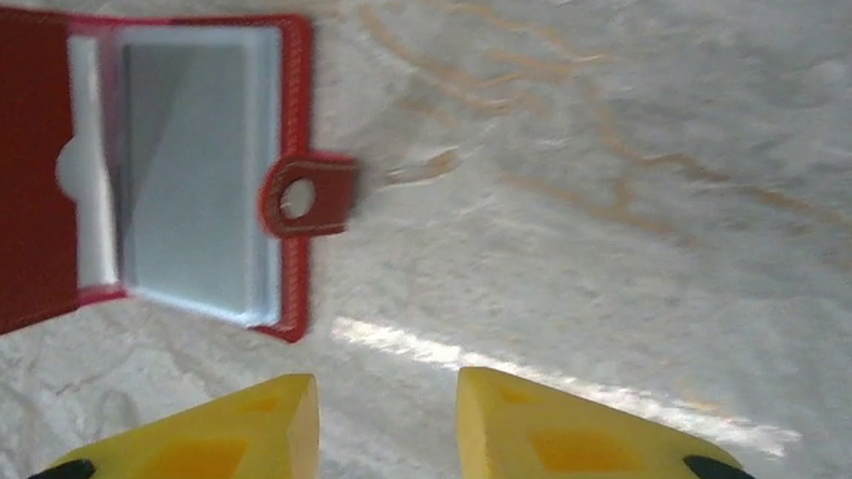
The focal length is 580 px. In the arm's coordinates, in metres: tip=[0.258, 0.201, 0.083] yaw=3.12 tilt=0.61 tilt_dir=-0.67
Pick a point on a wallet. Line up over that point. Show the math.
Wallet: at (188, 179)
Going straight down, the gripper lands at: (514, 290)
Gap right in the picture ≈ -0.110 m
Gap up in the picture ≈ 0.028 m
Picture right, in the arm's axes = (cos(yaw), sin(yaw)) = (cos(3.12), sin(3.12)) = (-1.000, 0.022)
Picture up, in the arm's axes = (-sin(yaw), cos(yaw)) = (-0.022, -1.000)
Move = gap right * picture right + gap up * picture up = -0.110 * (-1.000, 0.022) + 0.028 * (-0.022, -1.000) = (0.109, -0.030) m
Goal = tip + move = (0.258, 0.201) + (0.109, -0.030) = (0.367, 0.171) m
Distance to move = sqrt(0.109^2 + (-0.030)^2) = 0.113 m
Lined up already (within 0.02 m)? 0.113 >= 0.02, so no
